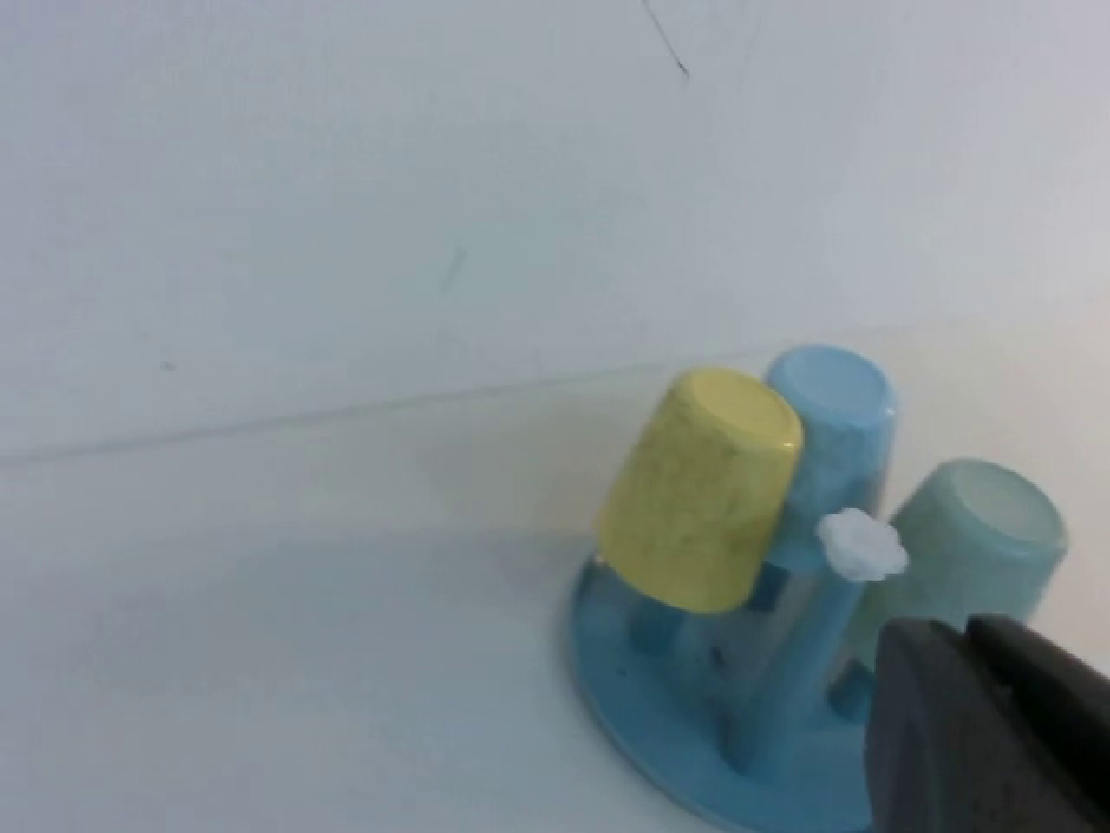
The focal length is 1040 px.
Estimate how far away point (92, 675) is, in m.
0.44
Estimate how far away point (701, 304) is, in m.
0.66
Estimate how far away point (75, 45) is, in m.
0.41
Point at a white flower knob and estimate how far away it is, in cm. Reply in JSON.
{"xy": [861, 545], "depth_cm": 37.7}
